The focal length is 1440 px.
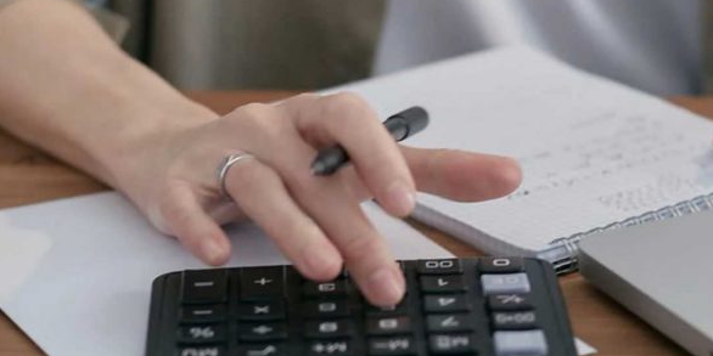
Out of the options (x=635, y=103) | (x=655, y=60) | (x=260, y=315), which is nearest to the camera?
(x=260, y=315)

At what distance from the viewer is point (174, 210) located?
0.60 metres

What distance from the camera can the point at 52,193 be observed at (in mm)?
704

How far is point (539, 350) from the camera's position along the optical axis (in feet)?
1.54

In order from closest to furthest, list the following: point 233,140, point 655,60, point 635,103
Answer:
point 233,140 → point 635,103 → point 655,60

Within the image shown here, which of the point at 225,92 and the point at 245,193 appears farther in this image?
the point at 225,92

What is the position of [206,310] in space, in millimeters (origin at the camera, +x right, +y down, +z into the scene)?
(-53, 47, 513)

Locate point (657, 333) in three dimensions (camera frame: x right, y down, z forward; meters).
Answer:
(0.11, 0.06, 0.54)

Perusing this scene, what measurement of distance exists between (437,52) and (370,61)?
0.23 feet

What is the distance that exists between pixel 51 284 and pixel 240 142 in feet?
0.32

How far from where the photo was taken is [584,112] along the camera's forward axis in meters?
0.78

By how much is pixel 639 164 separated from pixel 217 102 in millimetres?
257

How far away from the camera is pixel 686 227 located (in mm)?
586

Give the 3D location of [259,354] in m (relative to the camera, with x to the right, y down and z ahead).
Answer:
(-0.03, 0.06, 0.47)

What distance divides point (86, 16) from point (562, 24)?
1.41 ft

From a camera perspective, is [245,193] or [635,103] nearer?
[245,193]

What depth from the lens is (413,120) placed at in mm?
608

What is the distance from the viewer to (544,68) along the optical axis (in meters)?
0.86

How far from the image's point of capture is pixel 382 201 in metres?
0.54

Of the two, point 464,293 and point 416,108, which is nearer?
point 464,293

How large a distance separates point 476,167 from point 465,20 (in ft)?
1.84

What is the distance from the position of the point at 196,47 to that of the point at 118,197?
0.40 m

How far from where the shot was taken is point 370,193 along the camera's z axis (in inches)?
21.8
